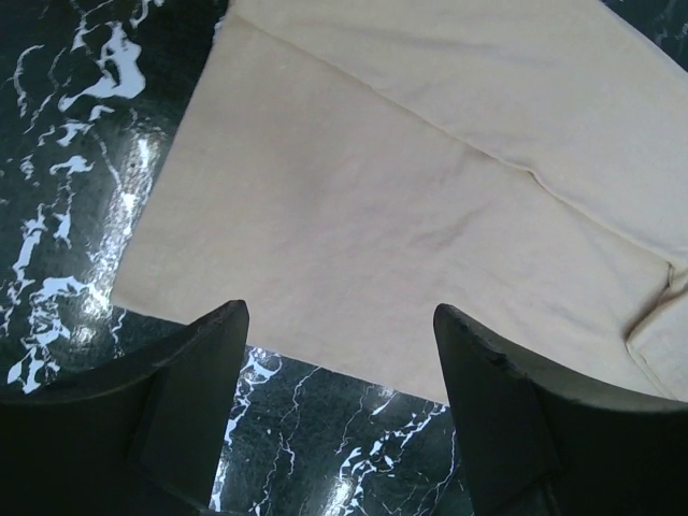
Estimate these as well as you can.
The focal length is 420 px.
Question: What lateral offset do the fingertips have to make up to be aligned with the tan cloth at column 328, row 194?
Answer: 0.011 meters left

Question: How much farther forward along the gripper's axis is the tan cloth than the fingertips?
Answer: 0.137 meters

